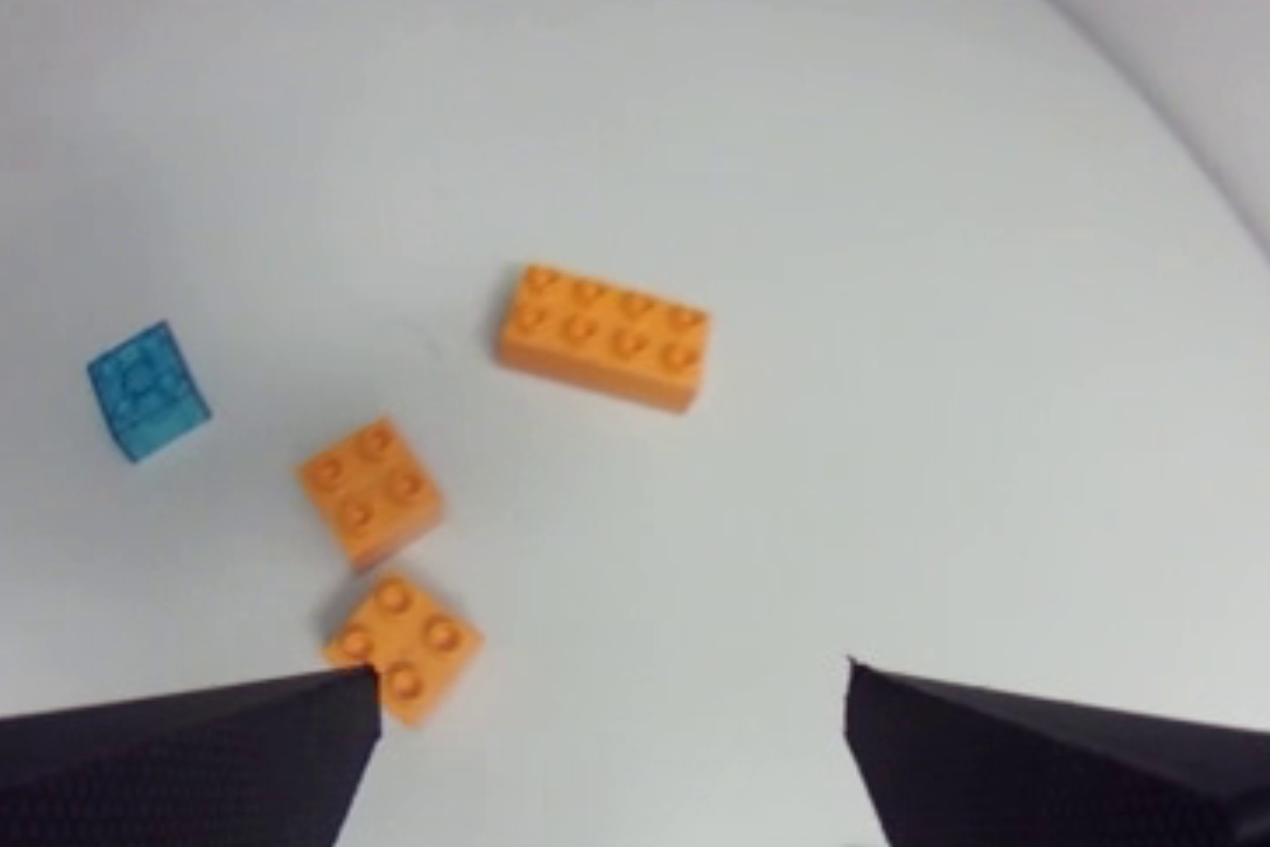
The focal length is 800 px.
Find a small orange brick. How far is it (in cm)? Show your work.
Location: (596, 334)
Edges: (510, 311), (703, 364)
Apparent size = √((703 − 510)² + (364 − 311)²) = 200 px
Physical size ≈ 6.2 cm
Depth = focal length × physical size ÷ apparent size = 800 × 6.2 ÷ 200 = 24.8 cm
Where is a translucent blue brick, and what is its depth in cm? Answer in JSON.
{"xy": [145, 386], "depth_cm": 21.1}
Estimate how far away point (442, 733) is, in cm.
21.0
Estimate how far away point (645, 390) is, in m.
0.25
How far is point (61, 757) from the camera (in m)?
0.05
